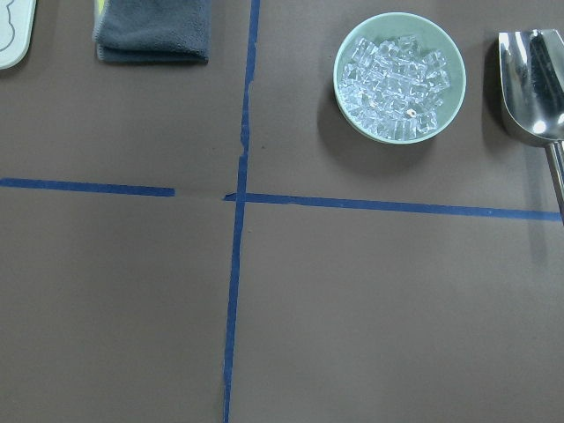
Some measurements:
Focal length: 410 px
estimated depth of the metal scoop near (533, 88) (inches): 17.6
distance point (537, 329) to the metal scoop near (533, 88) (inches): 10.5
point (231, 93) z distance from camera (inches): 17.9
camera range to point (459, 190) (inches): 18.2
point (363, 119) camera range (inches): 16.5
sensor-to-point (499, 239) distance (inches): 18.1
